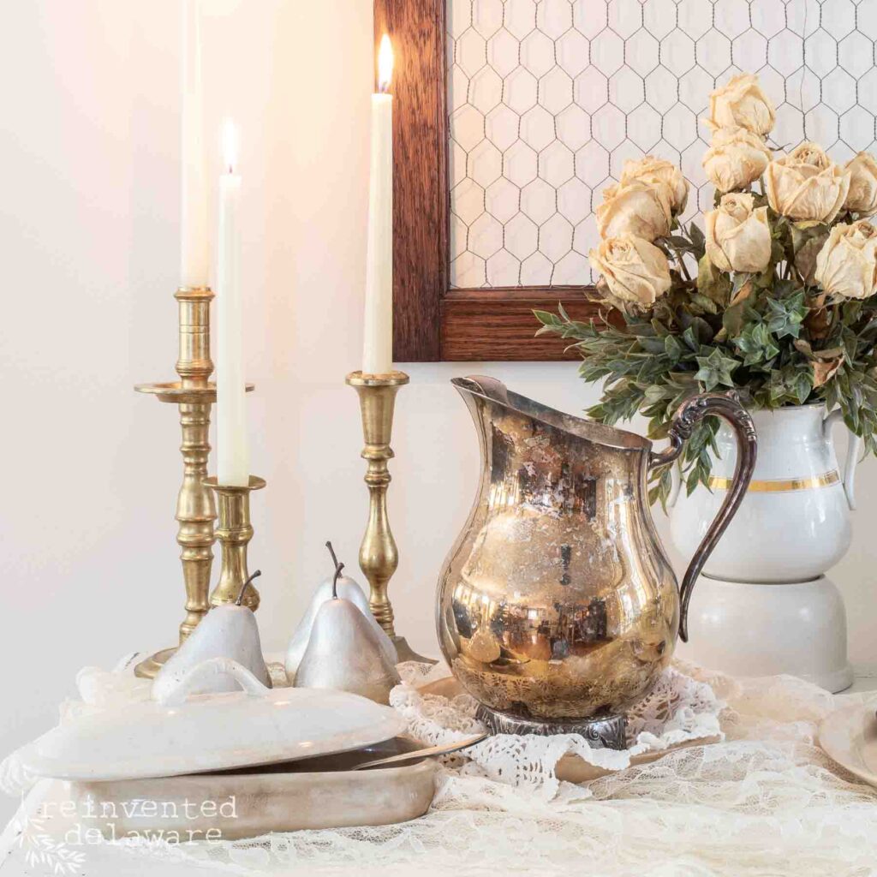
(1) How long is it, the white taper candle at (x=231, y=330)?
[A] 17 cm [B] 39 cm [C] 26 cm [D] 11 cm
Solution: [C]
(2) Quick check: width of the silver pitcher at (x=569, y=563)?
[A] 10 cm [B] 19 cm [C] 14 cm [D] 28 cm
Solution: [B]
(3) Estimate depth: the white taper candle at (x=231, y=330).
[A] 119 cm [B] 81 cm [C] 55 cm
Solution: [A]
(4) Measure the straight-line distance from the silver pitcher at (x=569, y=563) to the white taper candle at (x=231, y=330).
[A] 32 cm [B] 64 cm
Solution: [A]
(5) What is the distance between the camera and the brass candlestick at (x=192, y=458)?
[A] 78 cm [B] 48 cm [C] 128 cm
Solution: [C]
(6) Report the point-to-point distance between the crocheted lace doily at (x=543, y=755) and the brass candlestick at (x=192, y=458).
[A] 20 cm [B] 56 cm [C] 40 cm [D] 28 cm
Solution: [C]
